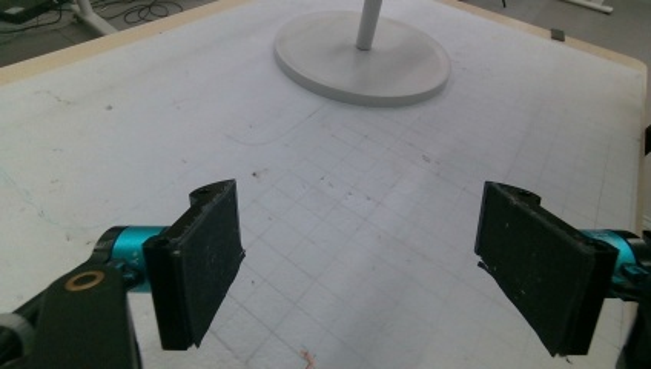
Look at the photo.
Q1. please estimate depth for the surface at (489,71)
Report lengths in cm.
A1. Roughly 41.4 centimetres.

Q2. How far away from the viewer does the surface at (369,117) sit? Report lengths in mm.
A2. Roughly 322 millimetres from the viewpoint.

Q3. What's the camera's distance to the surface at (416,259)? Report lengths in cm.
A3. It's about 22.3 centimetres away.

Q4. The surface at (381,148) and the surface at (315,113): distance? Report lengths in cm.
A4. Roughly 7.3 centimetres.

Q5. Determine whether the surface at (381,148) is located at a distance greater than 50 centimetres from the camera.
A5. No.

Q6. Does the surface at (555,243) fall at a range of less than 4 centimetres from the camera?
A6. No.

